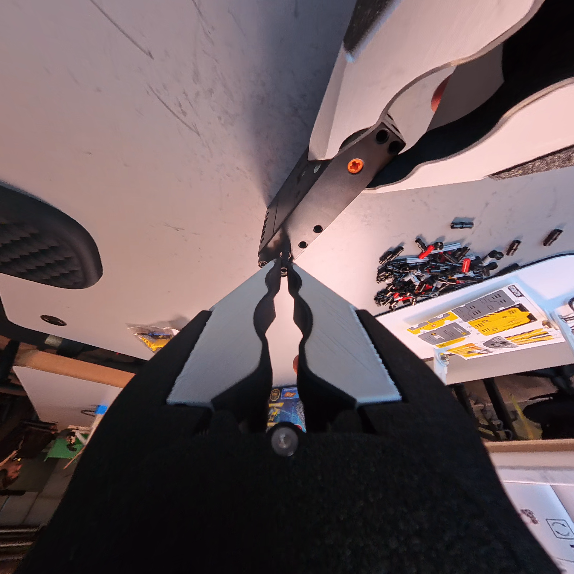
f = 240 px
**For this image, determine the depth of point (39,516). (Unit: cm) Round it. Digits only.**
399

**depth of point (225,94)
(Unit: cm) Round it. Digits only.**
14

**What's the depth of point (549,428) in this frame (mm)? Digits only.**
1578

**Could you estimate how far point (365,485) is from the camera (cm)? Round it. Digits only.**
5

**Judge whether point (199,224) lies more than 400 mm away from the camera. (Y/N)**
N.

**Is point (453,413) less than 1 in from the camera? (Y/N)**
N.

